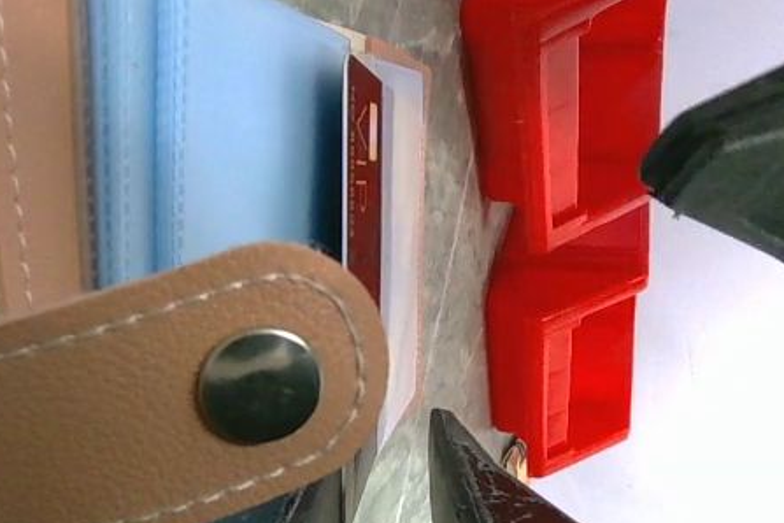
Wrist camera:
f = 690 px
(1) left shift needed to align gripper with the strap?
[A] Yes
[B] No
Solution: [A] Yes
